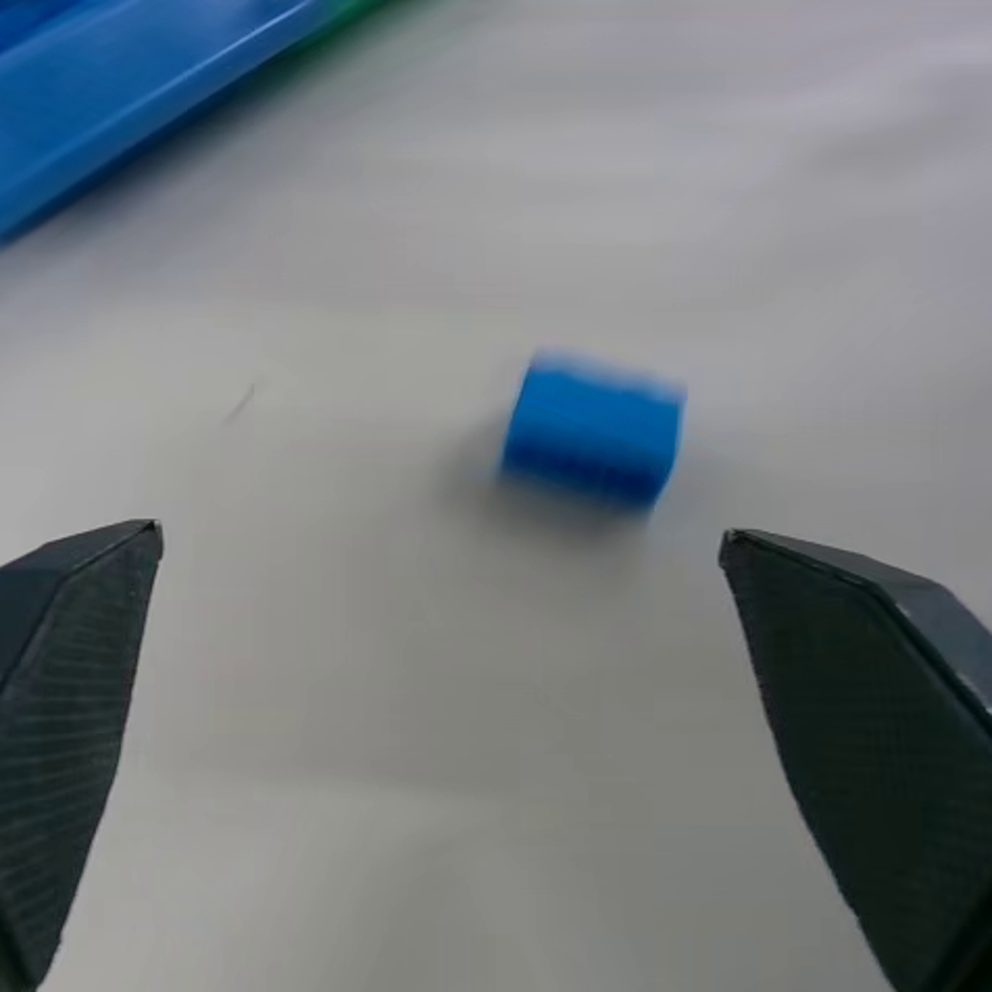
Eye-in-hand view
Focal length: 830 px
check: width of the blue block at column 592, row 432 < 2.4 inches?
Yes
